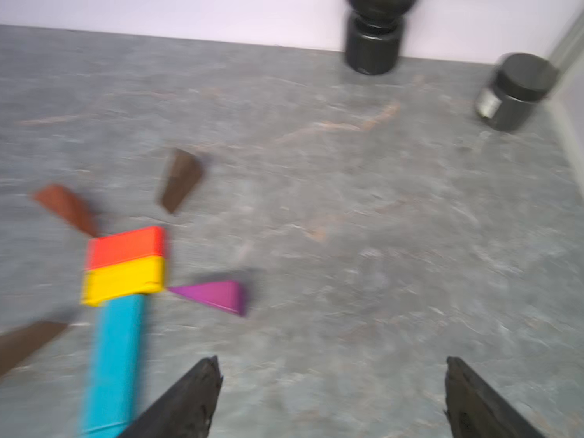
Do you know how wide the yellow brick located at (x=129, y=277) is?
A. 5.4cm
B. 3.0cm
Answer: B
